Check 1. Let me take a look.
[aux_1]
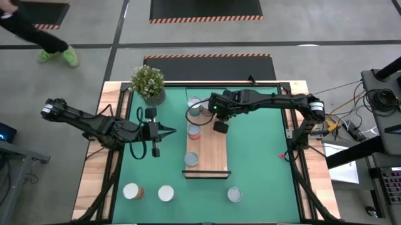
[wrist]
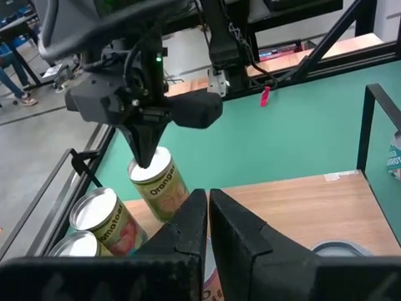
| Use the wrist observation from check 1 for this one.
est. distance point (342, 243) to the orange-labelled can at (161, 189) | 8 in |
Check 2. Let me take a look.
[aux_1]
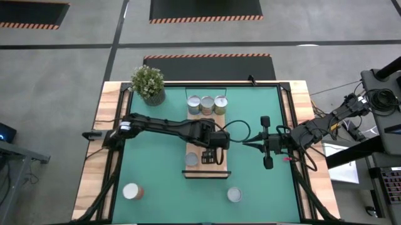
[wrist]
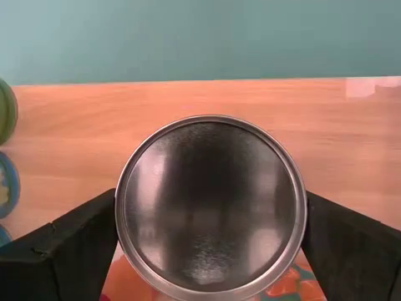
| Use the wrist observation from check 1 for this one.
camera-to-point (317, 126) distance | 21 in |
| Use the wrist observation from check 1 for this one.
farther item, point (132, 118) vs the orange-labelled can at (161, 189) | The orange-labelled can at (161, 189) |
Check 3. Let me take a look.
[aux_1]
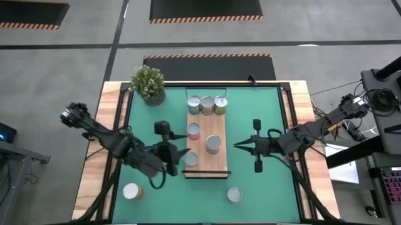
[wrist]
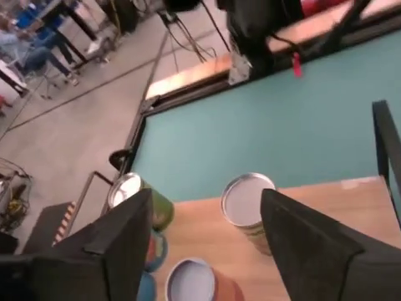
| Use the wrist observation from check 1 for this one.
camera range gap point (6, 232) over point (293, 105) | 53 in |
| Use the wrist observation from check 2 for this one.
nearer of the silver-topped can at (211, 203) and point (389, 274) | Point (389, 274) |
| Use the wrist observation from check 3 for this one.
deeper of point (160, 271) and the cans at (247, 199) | Point (160, 271) |
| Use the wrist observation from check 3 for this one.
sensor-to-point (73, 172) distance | 106 in |
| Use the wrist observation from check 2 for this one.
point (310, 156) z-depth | 8 in |
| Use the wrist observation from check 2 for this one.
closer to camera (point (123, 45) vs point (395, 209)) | Point (395, 209) |
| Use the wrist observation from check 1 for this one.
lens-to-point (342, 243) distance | 10 in |
